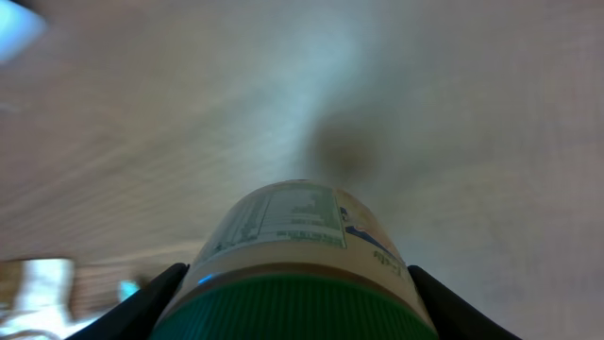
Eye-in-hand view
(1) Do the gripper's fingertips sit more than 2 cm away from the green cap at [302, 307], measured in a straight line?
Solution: Yep
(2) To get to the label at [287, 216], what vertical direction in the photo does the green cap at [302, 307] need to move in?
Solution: up
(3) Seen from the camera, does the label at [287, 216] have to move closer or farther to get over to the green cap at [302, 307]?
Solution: closer
